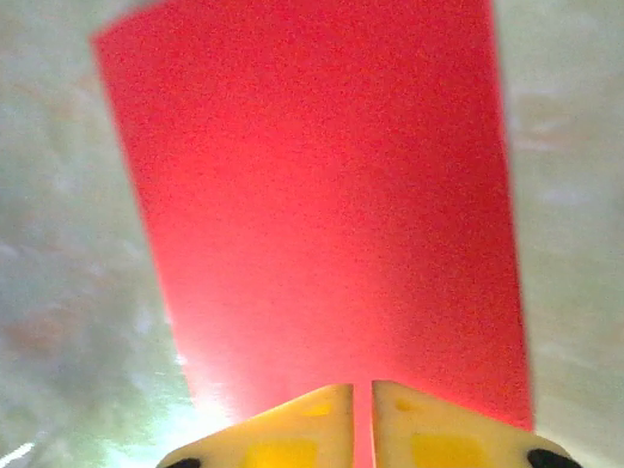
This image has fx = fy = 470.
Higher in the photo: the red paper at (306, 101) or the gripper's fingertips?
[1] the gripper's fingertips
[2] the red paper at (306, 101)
[2] the red paper at (306, 101)

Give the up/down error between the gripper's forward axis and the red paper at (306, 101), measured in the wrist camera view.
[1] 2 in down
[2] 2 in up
[2] 2 in up

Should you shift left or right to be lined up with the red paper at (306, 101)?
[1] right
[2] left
[2] left

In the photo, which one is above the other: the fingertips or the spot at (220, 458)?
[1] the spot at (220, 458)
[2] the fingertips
[2] the fingertips

